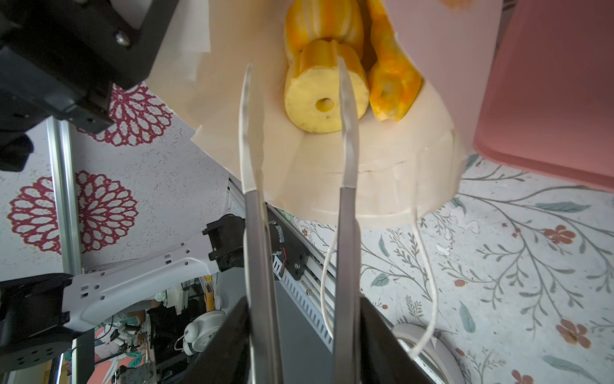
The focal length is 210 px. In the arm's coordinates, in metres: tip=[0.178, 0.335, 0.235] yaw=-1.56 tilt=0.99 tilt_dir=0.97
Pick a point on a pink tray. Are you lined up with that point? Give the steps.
Pink tray: pixel (547, 116)
Where the gripper would land, going straight down: (460, 240)
Error right in the picture ≈ 0.065 m
Error up in the picture ≈ 0.108 m
Picture right, in the arm's axes = (cos(yaw), sin(yaw)) = (cos(-1.56), sin(-1.56)) = (0.011, -1.000)
Picture up, in the arm's axes = (-sin(yaw), cos(yaw)) = (1.000, 0.011)
Move = error right × picture right + error up × picture up = 0.065 × (0.011, -1.000) + 0.108 × (1.000, 0.011) = (0.109, -0.064) m
Target = tip + move = (0.178, 0.335) + (0.109, -0.064) = (0.287, 0.271) m
Distance to move = √(0.109² + (-0.064)²) = 0.126 m
Lined up (within 0.02 m)? 0.126 ≥ 0.02, so no
